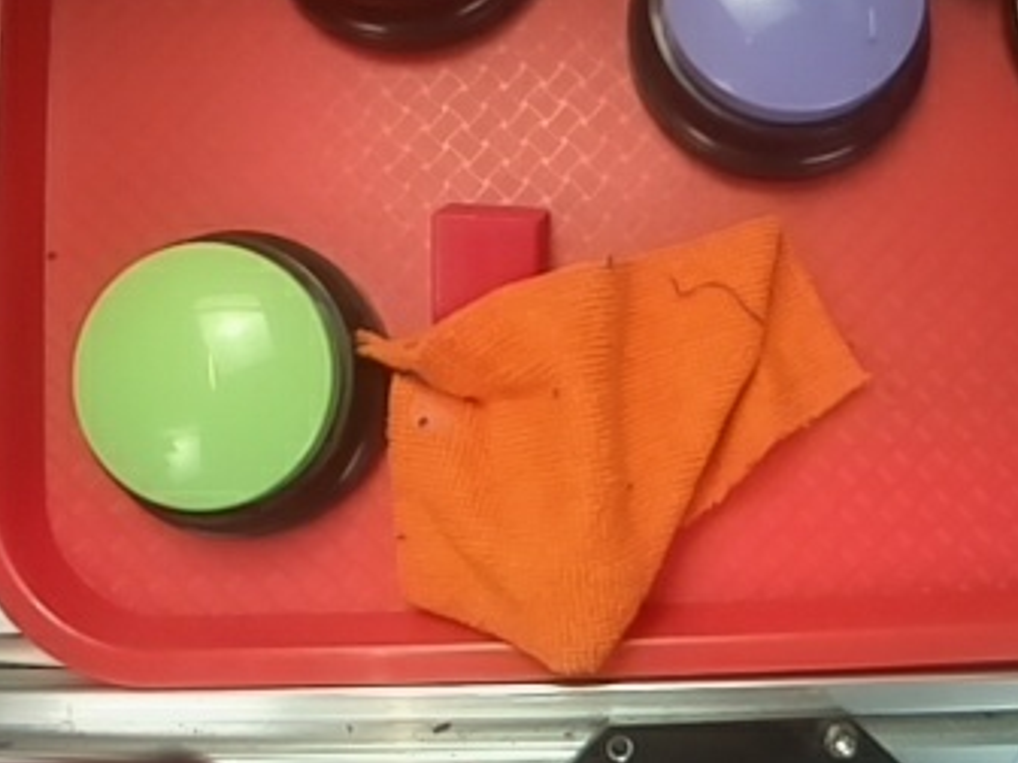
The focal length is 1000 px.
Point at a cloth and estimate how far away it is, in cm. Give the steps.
Position in the image: (601, 437)
Endpoints: (396, 535), (864, 369)
Size in pixels = √((864 - 396)² + (535 - 369)²) = 497 px
Actual size ≈ 14.6 cm
Distance from the camera = focal length × actual size / size in pixels = 1000 × 14.6 / 497 = 29.4 cm
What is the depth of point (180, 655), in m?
0.29
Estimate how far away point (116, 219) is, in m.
0.30
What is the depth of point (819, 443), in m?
0.30
